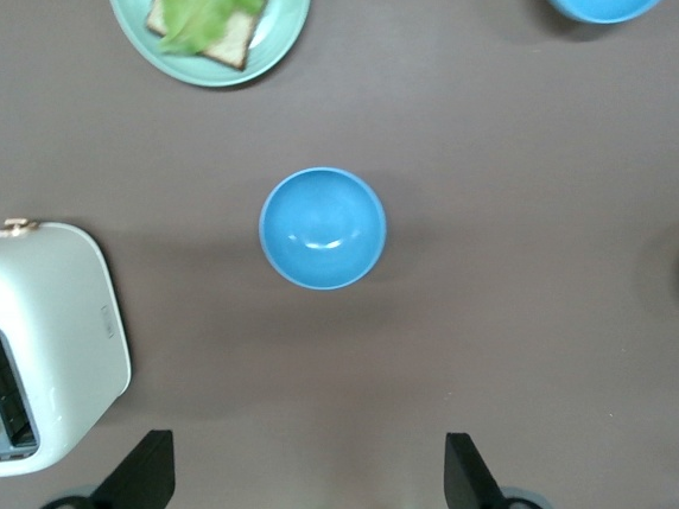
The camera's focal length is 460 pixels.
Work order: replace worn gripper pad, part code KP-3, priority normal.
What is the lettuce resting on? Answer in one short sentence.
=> The lettuce is on a slice of bread.
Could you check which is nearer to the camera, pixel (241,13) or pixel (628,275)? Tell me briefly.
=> It's pixel (241,13).
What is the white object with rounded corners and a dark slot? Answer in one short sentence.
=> It looks like a toaster.
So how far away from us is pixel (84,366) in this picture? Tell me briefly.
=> Roughly 47 cm.
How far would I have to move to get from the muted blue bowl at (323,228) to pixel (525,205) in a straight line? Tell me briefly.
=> It comes to 24 cm.
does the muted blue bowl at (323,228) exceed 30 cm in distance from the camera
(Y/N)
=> Y
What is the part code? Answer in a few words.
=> KP-3
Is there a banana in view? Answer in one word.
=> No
